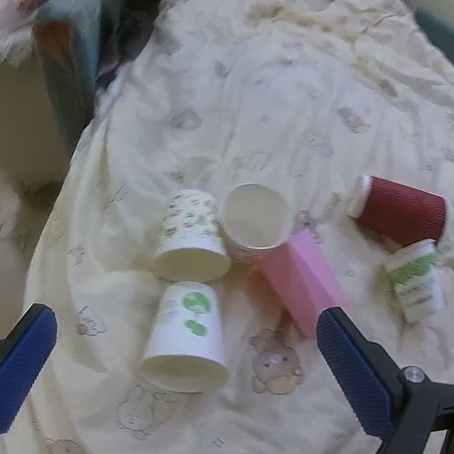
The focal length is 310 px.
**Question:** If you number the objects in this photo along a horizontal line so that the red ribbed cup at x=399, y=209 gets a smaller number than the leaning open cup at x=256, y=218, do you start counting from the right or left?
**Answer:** right

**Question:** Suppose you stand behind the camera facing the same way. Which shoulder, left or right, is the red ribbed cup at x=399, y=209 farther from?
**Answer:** left

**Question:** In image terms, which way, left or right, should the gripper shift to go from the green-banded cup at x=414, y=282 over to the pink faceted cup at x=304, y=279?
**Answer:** left

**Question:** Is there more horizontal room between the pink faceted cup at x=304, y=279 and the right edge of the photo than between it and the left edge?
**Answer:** no

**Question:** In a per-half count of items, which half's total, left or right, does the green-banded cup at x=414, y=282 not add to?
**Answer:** left

